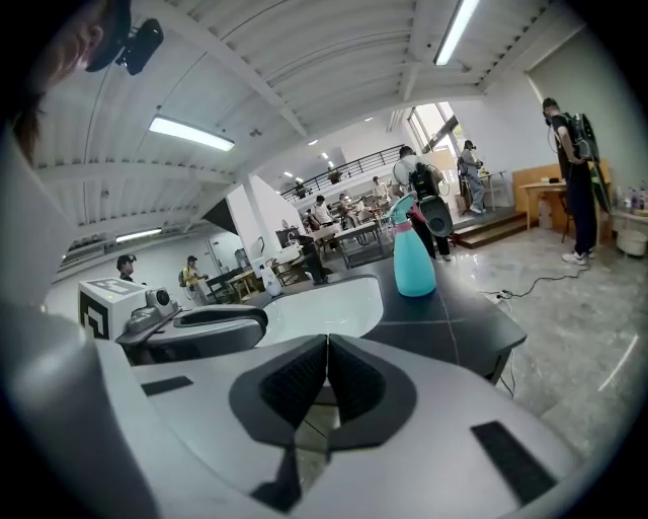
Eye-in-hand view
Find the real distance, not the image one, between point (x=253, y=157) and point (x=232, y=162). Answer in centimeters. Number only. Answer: 45
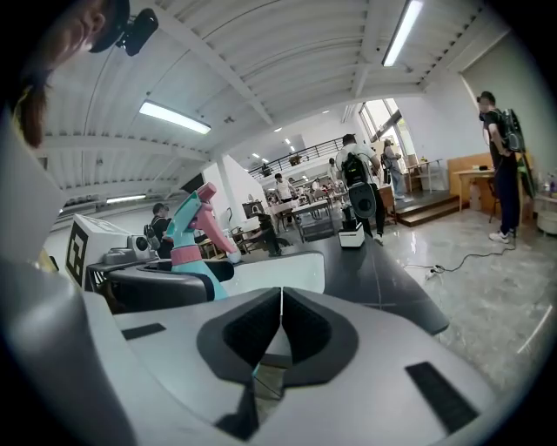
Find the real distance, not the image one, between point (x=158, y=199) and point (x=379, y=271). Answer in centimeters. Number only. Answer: 615
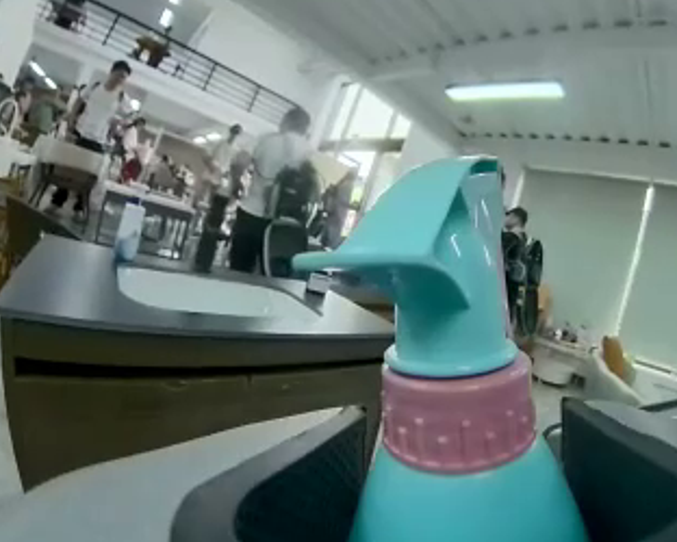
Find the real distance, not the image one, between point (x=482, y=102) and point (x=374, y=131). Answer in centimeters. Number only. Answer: 291
